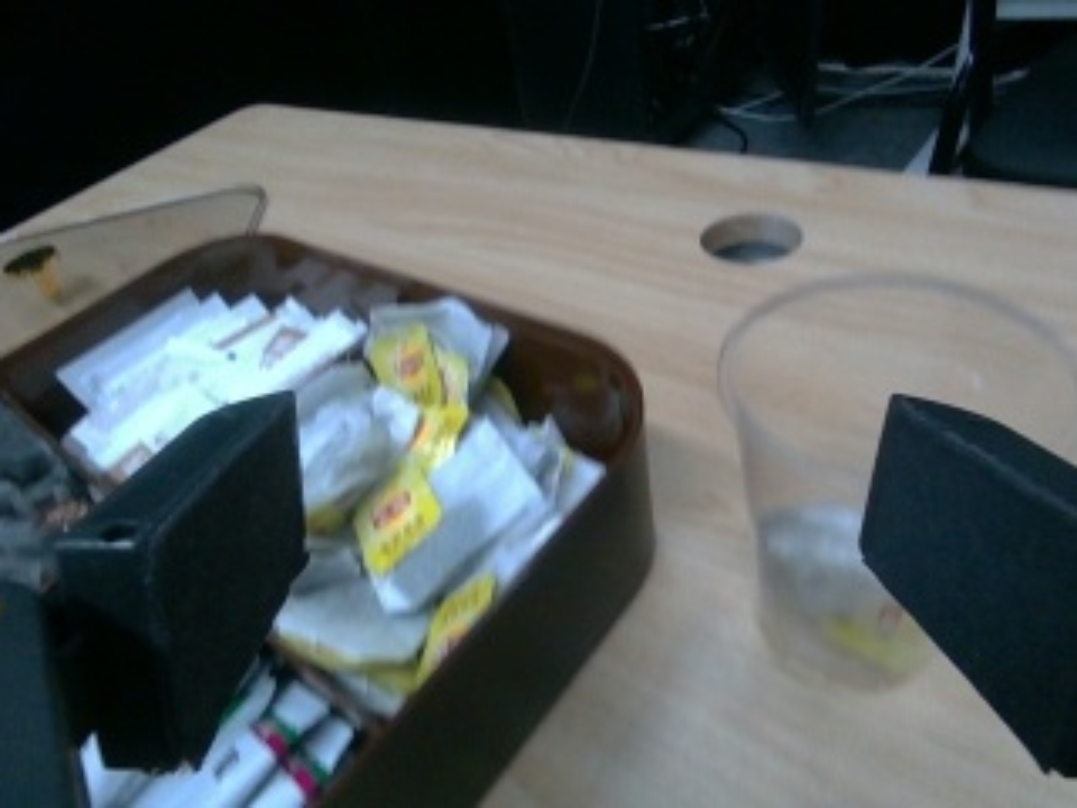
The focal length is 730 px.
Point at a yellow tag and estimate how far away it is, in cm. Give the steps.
Position in the image: (398, 513)
Edge pixels: (361, 549), (428, 488)
Size in pixels = √((428 − 361)² + (549 − 488)²) = 91 px
Real size ≈ 2.7 cm
Depth = focal length × real size ÷ size in pixels = 730 × 2.7 ÷ 91 = 21.7 cm
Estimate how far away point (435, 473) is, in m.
0.228
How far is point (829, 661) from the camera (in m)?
0.193
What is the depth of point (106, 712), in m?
0.061
